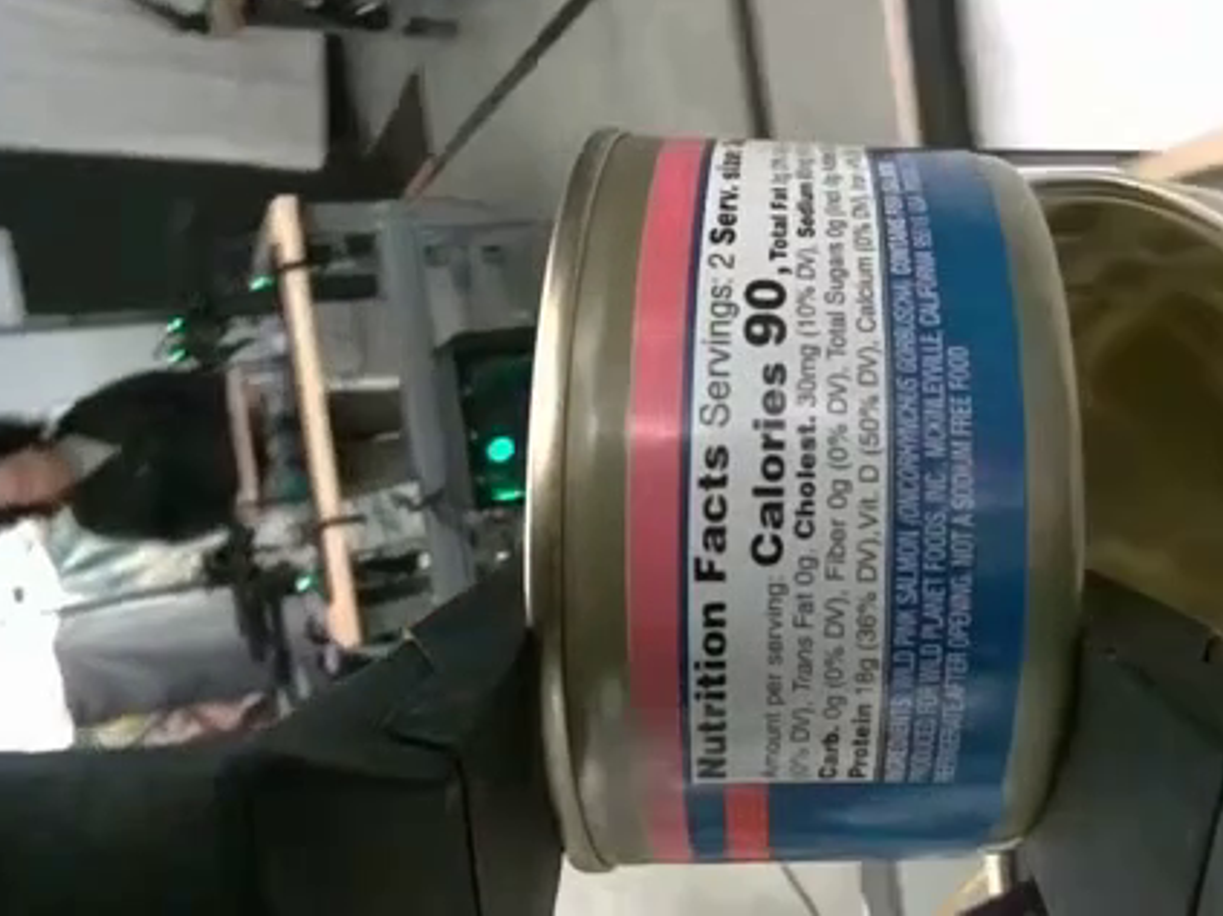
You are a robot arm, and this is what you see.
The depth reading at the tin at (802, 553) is 3in.
